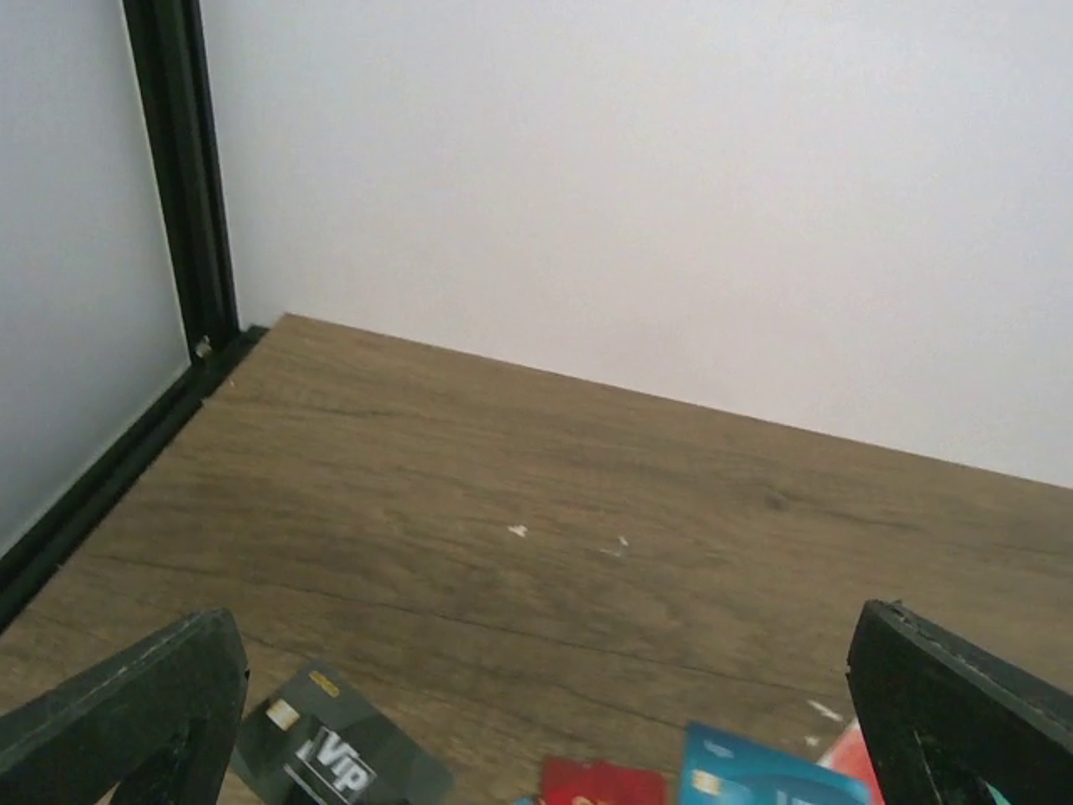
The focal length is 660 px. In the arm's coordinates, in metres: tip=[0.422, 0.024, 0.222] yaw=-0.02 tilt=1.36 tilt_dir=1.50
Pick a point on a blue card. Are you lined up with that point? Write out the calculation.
Blue card: at (728, 770)
Spot straight below the gripper: below the picture
Offset right in the picture: about 0.122 m
Offset up in the picture: about 0.080 m
Picture right, in the arm's axes = (cos(yaw), sin(yaw)) = (cos(-0.02), sin(-0.02)) = (1.000, -0.020)
Picture up, in the arm's axes = (-sin(yaw), cos(yaw)) = (0.020, 1.000)
Move = offset right * picture right + offset up * picture up = 0.122 * (1.000, -0.020) + 0.080 * (0.020, 1.000) = (0.124, 0.078) m
Goal = tip + move = (0.422, 0.024) + (0.124, 0.078) = (0.546, 0.102) m
Distance to move = sqrt(0.124^2 + 0.078^2) = 0.146 m
Lined up (within 0.02 m)? 0.146 >= 0.02, so no
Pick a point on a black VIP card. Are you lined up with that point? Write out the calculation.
Black VIP card: at (314, 742)
Spot straight below the gripper: below the picture
Offset right in the picture: about -0.060 m
Offset up in the picture: about 0.080 m
Picture right, in the arm's axes = (cos(yaw), sin(yaw)) = (cos(-0.02), sin(-0.02)) = (1.000, -0.020)
Picture up, in the arm's axes = (-sin(yaw), cos(yaw)) = (0.020, 1.000)
Move = offset right * picture right + offset up * picture up = -0.060 * (1.000, -0.020) + 0.080 * (0.020, 1.000) = (-0.058, 0.081) m
Goal = tip + move = (0.422, 0.024) + (-0.058, 0.081) = (0.364, 0.105) m
Distance to move = sqrt((-0.058)^2 + 0.081^2) = 0.100 m
Lined up (within 0.02 m)? 0.100 >= 0.02, so no
